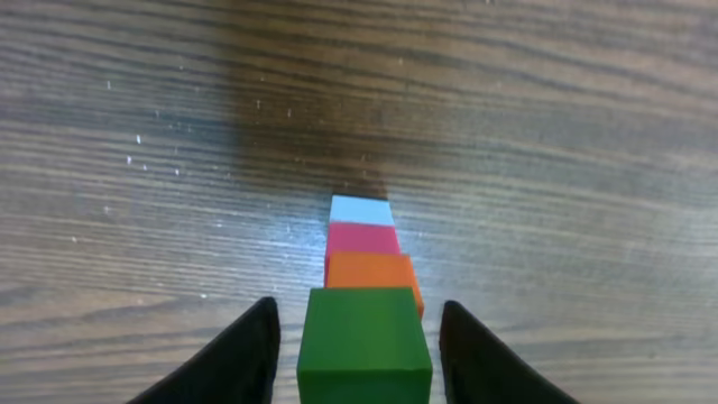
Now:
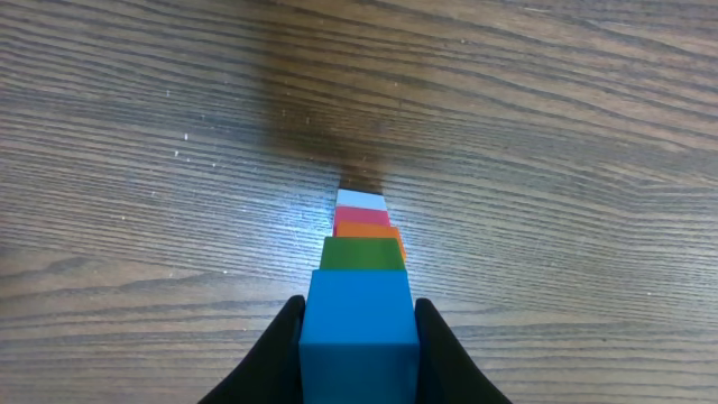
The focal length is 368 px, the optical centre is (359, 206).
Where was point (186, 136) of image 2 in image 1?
[139, 138]
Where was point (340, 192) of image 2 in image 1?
[335, 199]
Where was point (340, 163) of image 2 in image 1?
[333, 164]
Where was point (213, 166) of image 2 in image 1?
[177, 174]
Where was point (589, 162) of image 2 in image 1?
[646, 151]
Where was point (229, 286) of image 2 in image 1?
[210, 312]
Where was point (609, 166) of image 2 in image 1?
[671, 155]
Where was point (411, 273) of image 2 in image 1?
[423, 289]
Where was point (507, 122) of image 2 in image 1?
[544, 105]
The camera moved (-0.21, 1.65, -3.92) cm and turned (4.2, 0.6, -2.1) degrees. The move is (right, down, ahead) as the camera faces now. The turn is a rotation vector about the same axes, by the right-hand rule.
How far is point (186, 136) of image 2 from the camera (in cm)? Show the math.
In image 1: (139, 138)
Lens distortion: small
Without the rotation = (139, 138) rotated by (-4.2, -0.6, 2.1) degrees = (138, 157)
Shift in x = 138 - 186 = -48 px
Pixels from centre = 138 - 359 = -221 px
Depth = (focal length * move right - pixels from centre * move ahead) / shift = (368 * (-0.21) - (-221) * (-3.92)) / (-48) = (-77.28 - 866.32) / (-48) = -943.6 / (-48) = 19.7 cm
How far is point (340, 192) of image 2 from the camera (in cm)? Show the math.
In image 1: (335, 199)
Lens distortion: small
Without the rotation = (335, 199) rotated by (-4.2, -0.6, 2.1) degrees = (331, 225)
Shift in y = 225 - 192 = 33 px
Pixels from centre = 225 - 206 = 19 px
Depth = (focal length * move down - pixels from centre * move ahead) / shift = (368 * 1.65 - 19 * (-3.92)) / 33 = (607.2 - (-74.48)) / 33 = 681.68 / 33 = 20.7 cm
